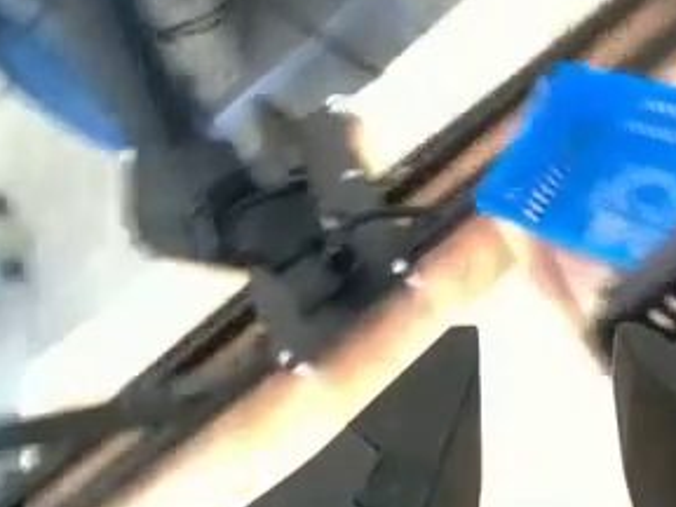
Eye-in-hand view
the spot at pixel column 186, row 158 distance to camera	18.8 inches.
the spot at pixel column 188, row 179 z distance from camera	18.7 inches.
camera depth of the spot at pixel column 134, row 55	17.7 inches.
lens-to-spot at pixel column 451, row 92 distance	23.4 inches.
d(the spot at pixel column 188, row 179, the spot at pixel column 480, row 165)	8.1 inches.
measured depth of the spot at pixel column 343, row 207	21.9 inches.
